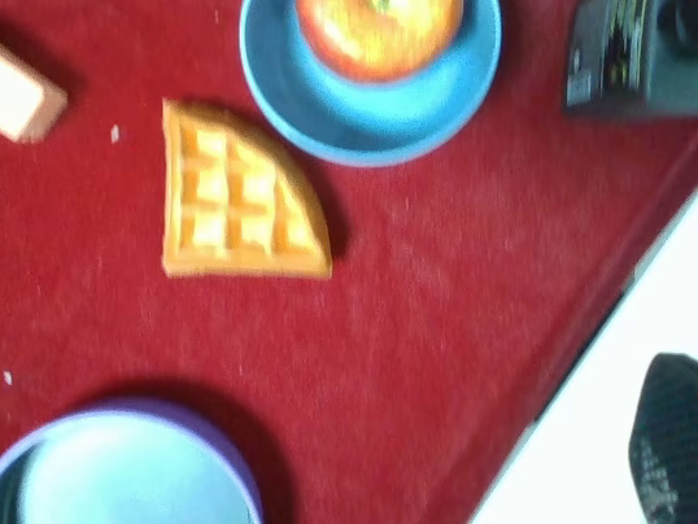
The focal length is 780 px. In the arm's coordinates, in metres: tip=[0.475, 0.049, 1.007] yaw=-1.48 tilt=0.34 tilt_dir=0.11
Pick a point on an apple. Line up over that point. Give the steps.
Apple: pixel (379, 4)
Spot straight below the gripper: (298, 247)
Offset right in the picture ≈ 0.035 m
Offset up in the picture ≈ 0.106 m
Picture right, in the arm's axes = (cos(yaw), sin(yaw)) = (cos(-1.48), sin(-1.48)) = (0.091, -0.996)
Picture up, in the arm's axes = (-sin(yaw), cos(yaw)) = (0.996, 0.091)
Move = offset right × picture right + offset up × picture up = 0.035 × (0.091, -0.996) + 0.106 × (0.996, 0.091) = (0.109, -0.025) m
Goal = tip + move = (0.475, 0.049) + (0.109, -0.025) = (0.584, 0.024) m
Distance to move = √(0.109² + (-0.025)²) = 0.112 m
Already lined up (within 0.02 m)? 0.112 ≥ 0.02, so no
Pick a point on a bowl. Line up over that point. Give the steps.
Bowl: pixel (348, 122)
Spot straight below the gripper: (298, 247)
Offset right in the picture ≈ 0.026 m
Offset up in the picture ≈ 0.061 m
Picture right, in the arm's axes = (cos(yaw), sin(yaw)) = (cos(-1.48), sin(-1.48)) = (0.091, -0.996)
Picture up, in the arm's axes = (-sin(yaw), cos(yaw)) = (0.996, 0.091)
Move = offset right × picture right + offset up × picture up = 0.026 × (0.091, -0.996) + 0.061 × (0.996, 0.091) = (0.063, -0.020) m
Goal = tip + move = (0.475, 0.049) + (0.063, -0.020) = (0.538, 0.029) m
Distance to move = √(0.063² + (-0.020)²) = 0.066 m
Already lined up (within 0.02 m)? 0.066 ≥ 0.02, so no
